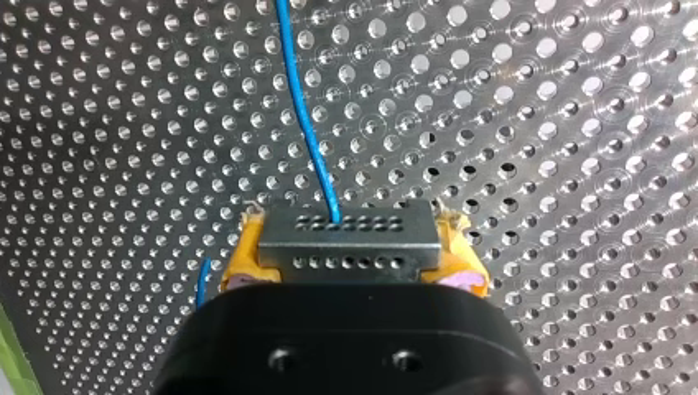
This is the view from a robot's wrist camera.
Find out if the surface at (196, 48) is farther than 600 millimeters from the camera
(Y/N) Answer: N.
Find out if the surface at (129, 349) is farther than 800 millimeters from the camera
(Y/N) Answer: N.
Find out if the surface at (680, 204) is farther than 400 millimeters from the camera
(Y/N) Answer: N.
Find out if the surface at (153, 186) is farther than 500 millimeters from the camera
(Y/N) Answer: N.
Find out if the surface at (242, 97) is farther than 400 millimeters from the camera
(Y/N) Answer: N.
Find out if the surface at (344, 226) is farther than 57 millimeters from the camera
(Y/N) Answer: Y.
